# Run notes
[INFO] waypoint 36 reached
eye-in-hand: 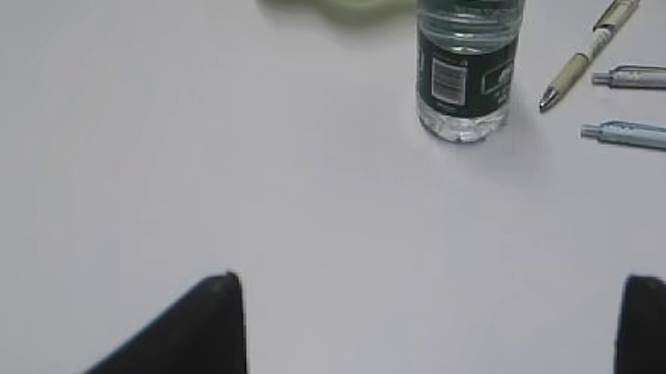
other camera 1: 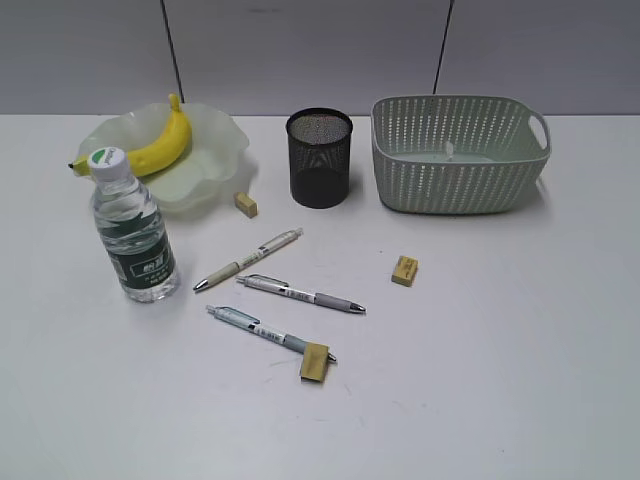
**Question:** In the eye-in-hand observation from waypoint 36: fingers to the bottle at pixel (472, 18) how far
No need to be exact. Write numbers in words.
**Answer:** twenty-eight centimetres

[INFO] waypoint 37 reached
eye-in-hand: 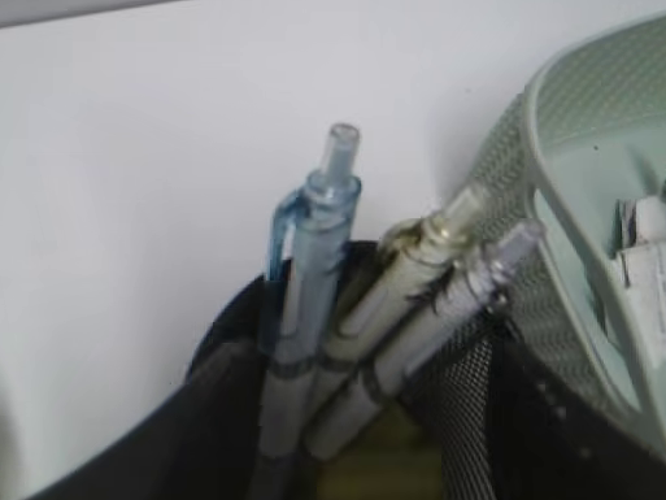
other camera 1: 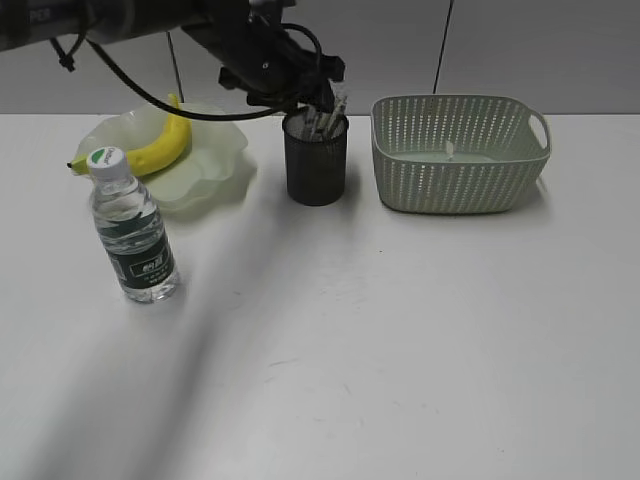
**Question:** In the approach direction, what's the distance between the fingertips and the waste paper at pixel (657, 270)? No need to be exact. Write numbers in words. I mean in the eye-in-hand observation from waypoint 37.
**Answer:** fourteen centimetres

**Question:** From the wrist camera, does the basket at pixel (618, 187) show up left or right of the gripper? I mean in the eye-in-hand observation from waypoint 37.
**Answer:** right

